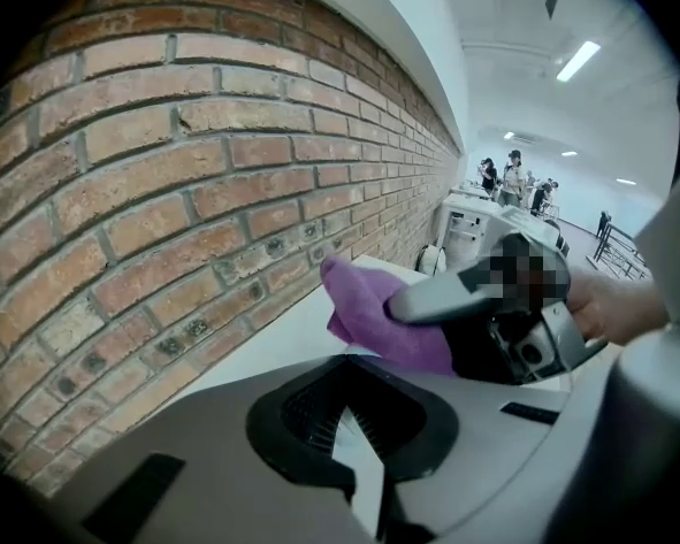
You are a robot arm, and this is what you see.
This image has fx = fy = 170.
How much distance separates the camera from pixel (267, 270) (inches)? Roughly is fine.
13 in
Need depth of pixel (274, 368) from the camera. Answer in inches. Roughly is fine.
11 in
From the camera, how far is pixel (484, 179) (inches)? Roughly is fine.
97 in
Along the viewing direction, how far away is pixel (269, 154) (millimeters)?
250 mm
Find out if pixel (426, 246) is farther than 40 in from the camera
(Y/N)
Y
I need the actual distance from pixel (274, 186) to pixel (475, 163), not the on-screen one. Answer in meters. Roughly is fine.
3.90 m
